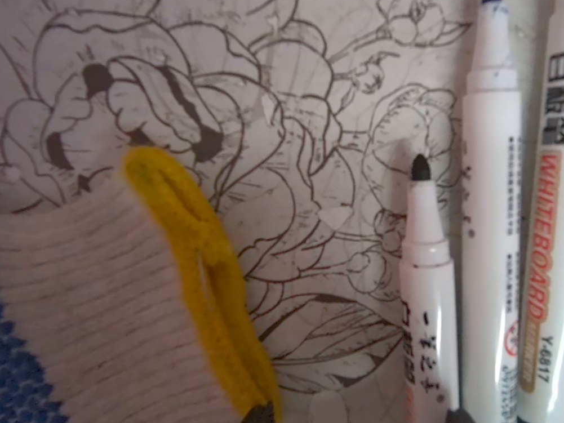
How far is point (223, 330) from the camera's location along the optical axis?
0.10m

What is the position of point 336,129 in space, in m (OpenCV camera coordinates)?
(0.014, -0.019, 0.096)

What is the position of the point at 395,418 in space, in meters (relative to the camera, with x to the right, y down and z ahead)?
(0.033, 0.056, 0.104)

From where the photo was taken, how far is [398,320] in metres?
0.10

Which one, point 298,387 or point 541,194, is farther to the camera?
point 298,387

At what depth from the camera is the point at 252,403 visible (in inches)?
3.82

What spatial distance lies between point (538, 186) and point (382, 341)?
0.186ft

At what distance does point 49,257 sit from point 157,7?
0.06 m

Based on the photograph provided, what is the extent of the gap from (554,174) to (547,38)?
3.2 cm

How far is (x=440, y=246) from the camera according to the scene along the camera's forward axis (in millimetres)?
87

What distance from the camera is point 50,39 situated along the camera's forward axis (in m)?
0.10

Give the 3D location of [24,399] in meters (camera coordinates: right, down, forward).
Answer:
(-0.060, 0.042, 0.105)

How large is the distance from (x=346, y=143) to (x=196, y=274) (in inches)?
1.84

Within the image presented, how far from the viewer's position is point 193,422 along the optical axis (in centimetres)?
10.0

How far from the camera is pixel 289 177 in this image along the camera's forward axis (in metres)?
0.10

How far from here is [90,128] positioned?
0.10m

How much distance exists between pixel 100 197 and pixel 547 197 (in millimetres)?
107

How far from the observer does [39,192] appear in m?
0.11

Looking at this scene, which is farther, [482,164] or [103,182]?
[103,182]
